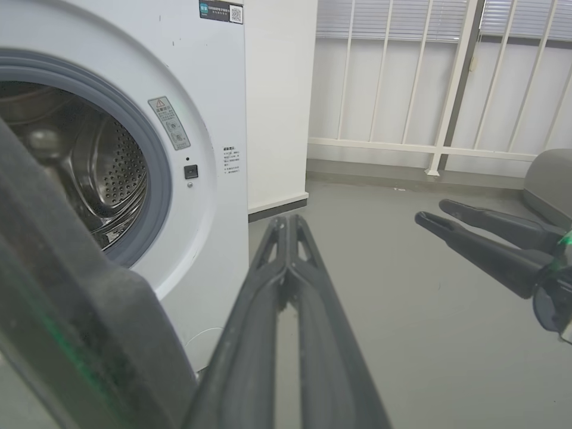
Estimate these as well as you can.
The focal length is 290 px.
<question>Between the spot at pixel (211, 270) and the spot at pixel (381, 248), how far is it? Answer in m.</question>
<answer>About 0.785 meters.</answer>
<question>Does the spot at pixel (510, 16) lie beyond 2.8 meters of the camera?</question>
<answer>No.</answer>
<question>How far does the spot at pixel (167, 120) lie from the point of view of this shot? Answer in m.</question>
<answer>About 0.430 meters.</answer>
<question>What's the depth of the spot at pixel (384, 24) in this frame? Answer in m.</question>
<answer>About 1.492 meters.</answer>
